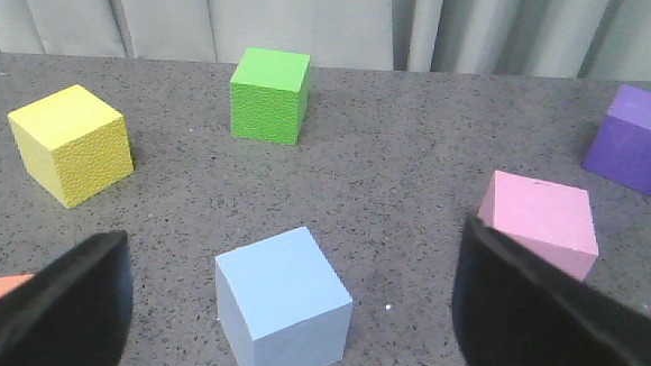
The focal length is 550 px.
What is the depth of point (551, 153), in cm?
50.7
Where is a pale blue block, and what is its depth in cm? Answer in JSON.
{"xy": [283, 299], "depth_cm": 30.0}
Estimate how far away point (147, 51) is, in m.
0.594
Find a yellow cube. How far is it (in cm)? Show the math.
Location: (73, 144)
Edge pixels: (54, 94), (96, 193)
Size in the image = √((96 - 54)² + (193 - 94)²) = 108 px
Actual size ≈ 8.4 cm
Distance = focal length · actual size / size in the image = 550 · 8.4 / 108 = 42.8 cm
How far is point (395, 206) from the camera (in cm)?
44.5
